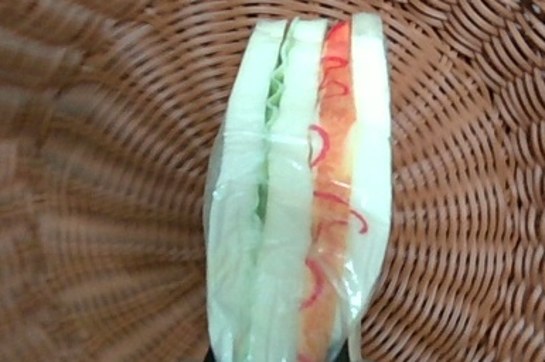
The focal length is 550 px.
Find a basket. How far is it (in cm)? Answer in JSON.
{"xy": [57, 171], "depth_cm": 24.2}
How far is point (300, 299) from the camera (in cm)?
14.1
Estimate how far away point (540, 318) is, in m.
0.236
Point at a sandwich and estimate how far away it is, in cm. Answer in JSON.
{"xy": [303, 225], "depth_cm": 15.0}
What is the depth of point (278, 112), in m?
0.172
